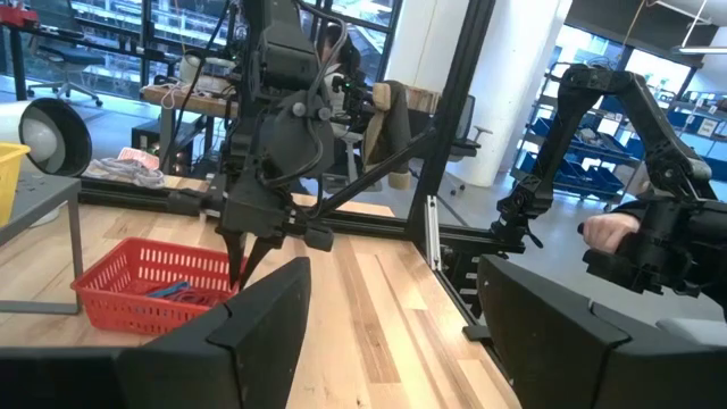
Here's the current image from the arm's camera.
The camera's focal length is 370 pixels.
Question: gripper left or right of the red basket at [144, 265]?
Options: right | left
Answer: right

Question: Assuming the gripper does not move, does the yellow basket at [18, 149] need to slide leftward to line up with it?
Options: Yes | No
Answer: No

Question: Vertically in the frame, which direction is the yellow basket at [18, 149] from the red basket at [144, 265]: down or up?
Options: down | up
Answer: up

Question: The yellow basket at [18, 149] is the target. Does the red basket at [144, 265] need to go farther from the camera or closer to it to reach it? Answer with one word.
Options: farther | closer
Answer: closer

